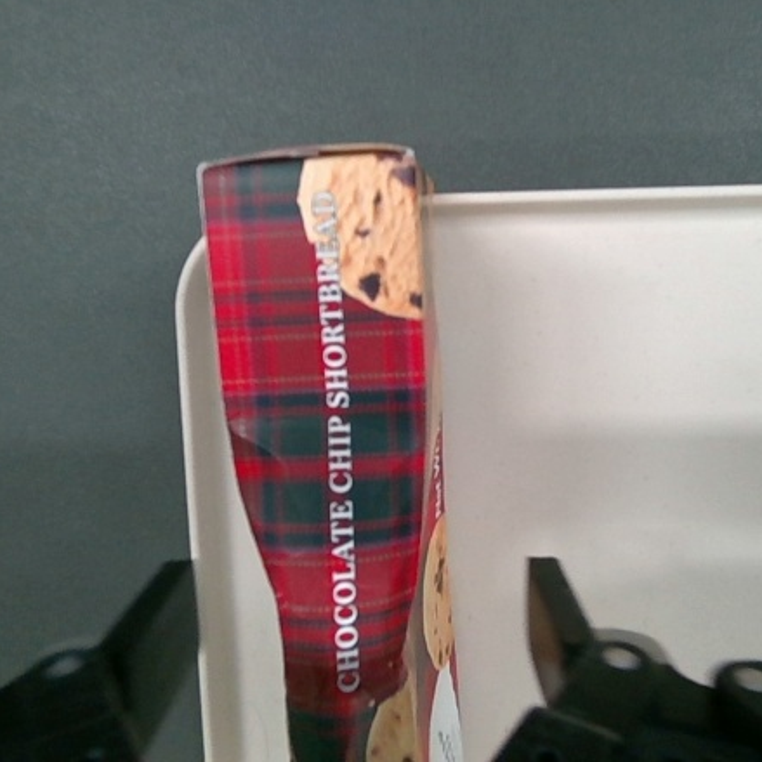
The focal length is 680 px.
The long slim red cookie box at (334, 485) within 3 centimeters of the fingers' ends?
no

